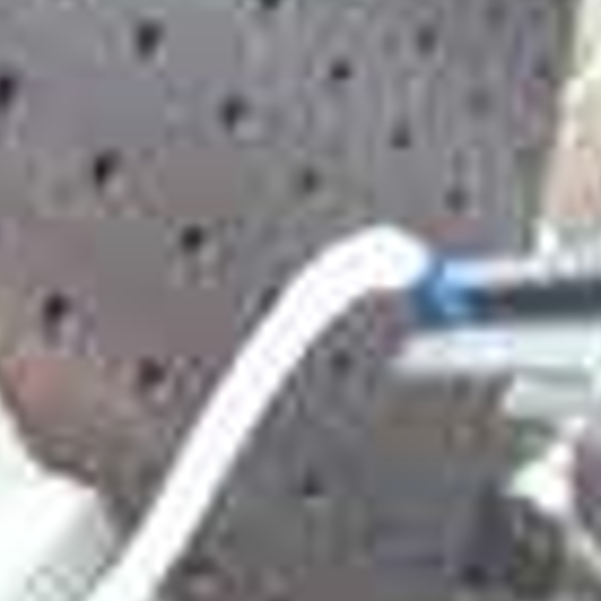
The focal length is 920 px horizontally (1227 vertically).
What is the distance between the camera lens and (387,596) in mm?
238

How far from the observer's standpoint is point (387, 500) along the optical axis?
23.8 centimetres

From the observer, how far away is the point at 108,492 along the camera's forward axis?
0.185m

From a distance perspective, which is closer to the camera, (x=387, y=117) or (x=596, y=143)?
(x=387, y=117)

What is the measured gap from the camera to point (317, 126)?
0.734ft

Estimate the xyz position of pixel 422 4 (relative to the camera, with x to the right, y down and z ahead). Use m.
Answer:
(0.034, -0.062, 0.250)

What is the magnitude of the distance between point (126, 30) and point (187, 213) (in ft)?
0.108

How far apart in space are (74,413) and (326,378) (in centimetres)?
6.8

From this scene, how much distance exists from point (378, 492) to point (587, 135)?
365 millimetres

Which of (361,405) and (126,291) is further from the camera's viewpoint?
(361,405)

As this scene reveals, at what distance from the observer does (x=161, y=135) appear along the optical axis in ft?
0.639

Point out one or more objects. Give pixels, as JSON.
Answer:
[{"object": "white cable", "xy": [178, 500]}]

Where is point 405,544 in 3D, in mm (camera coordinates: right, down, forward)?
(28, 49, 242)

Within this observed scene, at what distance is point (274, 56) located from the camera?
21.5cm

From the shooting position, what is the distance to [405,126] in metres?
0.245

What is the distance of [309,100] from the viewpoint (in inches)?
8.75

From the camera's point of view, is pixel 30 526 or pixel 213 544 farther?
pixel 213 544

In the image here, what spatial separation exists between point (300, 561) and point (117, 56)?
9.9 centimetres
